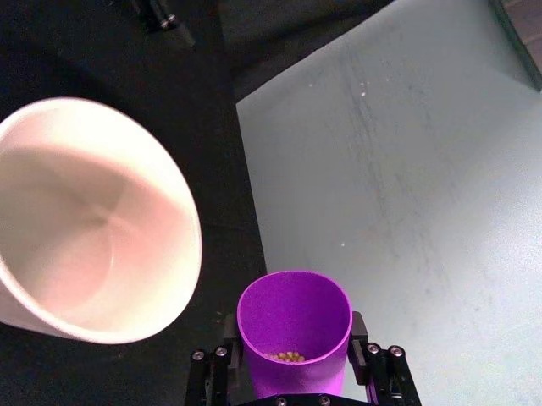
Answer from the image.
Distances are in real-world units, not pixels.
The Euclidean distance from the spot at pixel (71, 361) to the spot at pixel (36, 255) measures 74 mm.
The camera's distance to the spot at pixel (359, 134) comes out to 747 mm.
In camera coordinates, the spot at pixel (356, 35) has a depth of 798 mm.
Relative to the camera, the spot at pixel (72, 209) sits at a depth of 224 mm.
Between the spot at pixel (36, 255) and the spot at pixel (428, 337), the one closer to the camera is the spot at pixel (36, 255).
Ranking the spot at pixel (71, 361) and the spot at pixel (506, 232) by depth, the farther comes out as the spot at pixel (506, 232).
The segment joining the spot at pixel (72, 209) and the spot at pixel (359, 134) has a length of 640 mm.
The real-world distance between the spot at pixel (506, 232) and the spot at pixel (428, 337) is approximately 236 mm.
